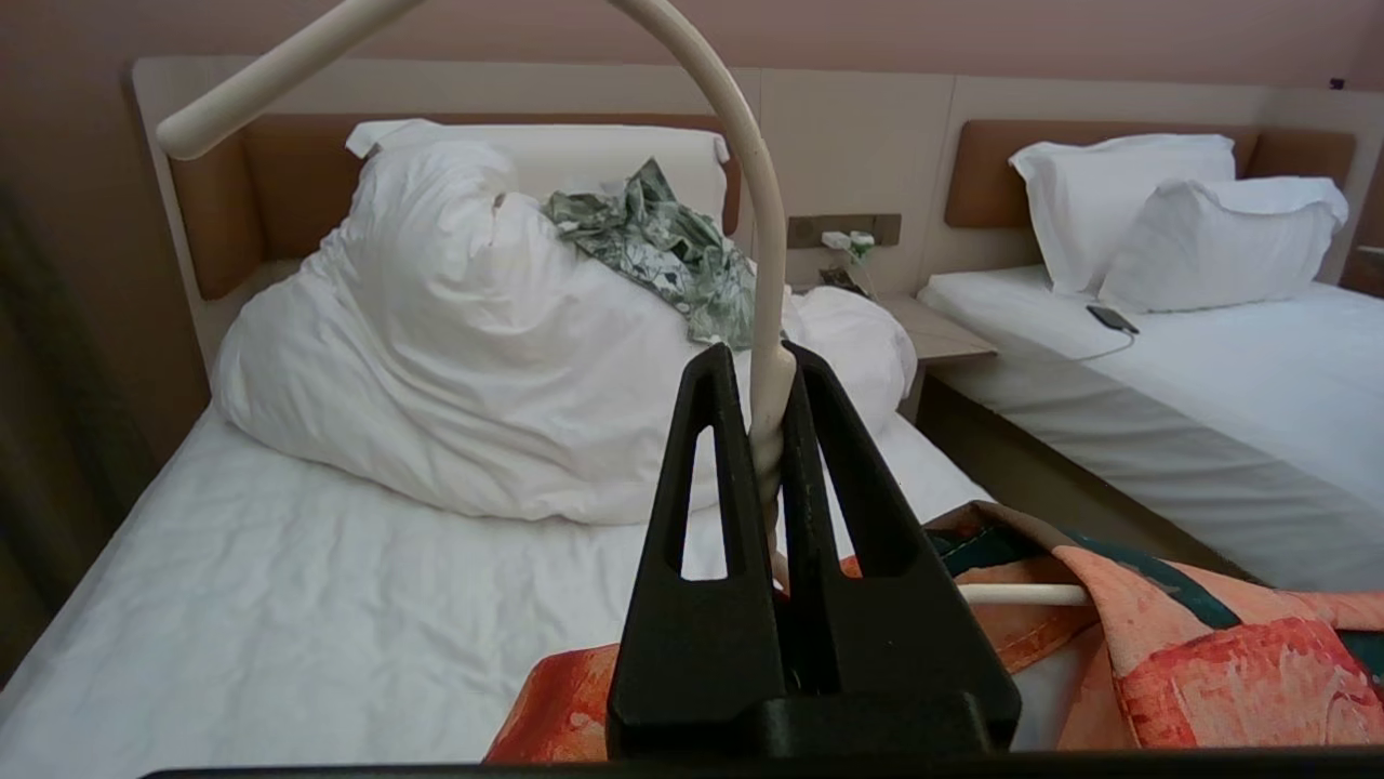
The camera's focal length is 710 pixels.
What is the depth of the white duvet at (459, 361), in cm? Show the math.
Physical size: about 44.8 cm
Edges: (412, 496), (519, 194)
Size in pixels = sqrt((519 - 412)^2 + (496 - 194)^2) = 320 px
Distance from the camera = focal length * physical size / size in pixels = 710 * 44.8 / 320 = 99.4 cm
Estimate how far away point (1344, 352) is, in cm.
157.6
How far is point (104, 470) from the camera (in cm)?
134.8
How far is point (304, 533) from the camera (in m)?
0.882
